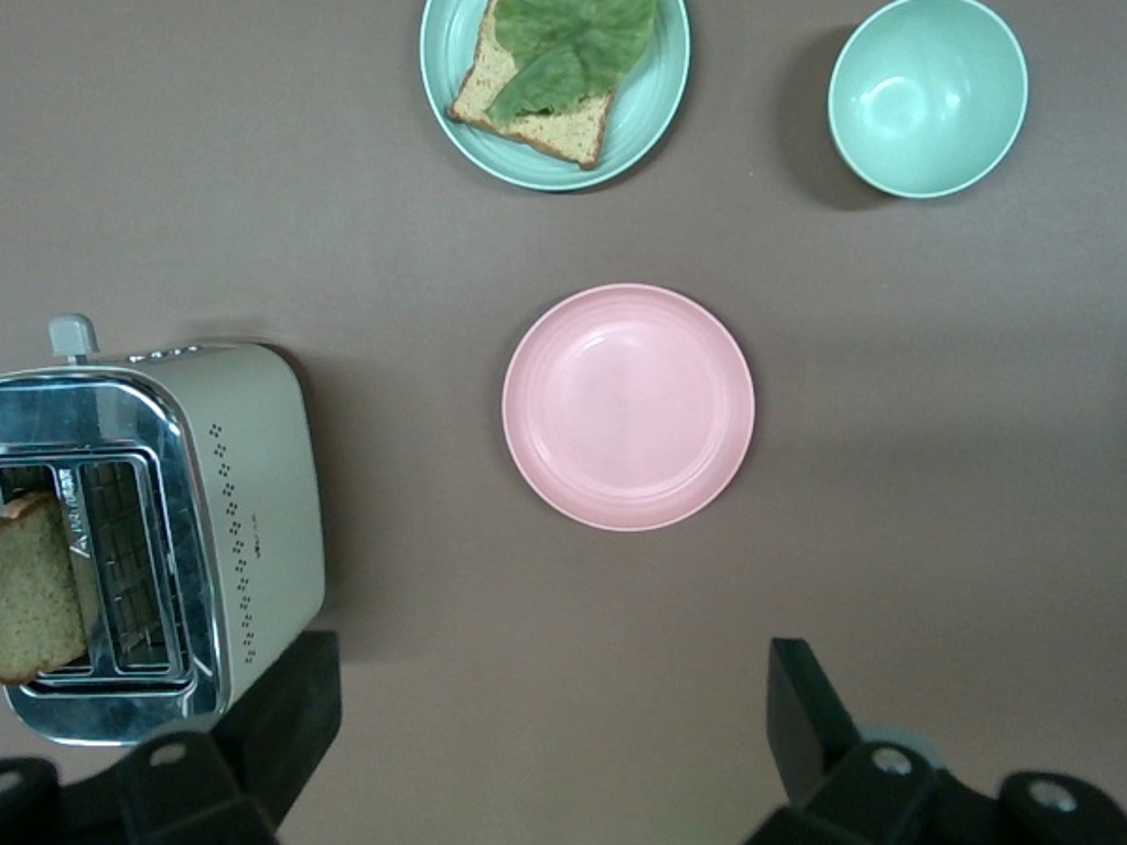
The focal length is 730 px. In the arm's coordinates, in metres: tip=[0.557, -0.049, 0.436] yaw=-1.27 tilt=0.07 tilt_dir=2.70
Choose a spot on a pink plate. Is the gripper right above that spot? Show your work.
Pink plate: pixel (628, 408)
Where the gripper would land: (613, 405)
Error right in the picture ~ 0.013 m
Error up in the picture ~ -0.002 m
Picture right, in the arm's axes = (cos(yaw), sin(yaw)) = (cos(-1.27), sin(-1.27)) = (0.296, -0.955)
Picture up, in the arm's axes = (-sin(yaw), cos(yaw)) = (0.955, 0.296)
Move = error right * picture right + error up * picture up = 0.013 * (0.296, -0.955) + (-0.002) * (0.955, 0.296) = (0.002, -0.013) m
Goal = tip + move = (0.557, -0.049) + (0.002, -0.013) = (0.559, -0.062) m
Distance to move = sqrt(0.002**2 + (-0.013)**2) = 0.013 m
Lined up (within 0.02 m)? 0.013 < 0.02, so yes
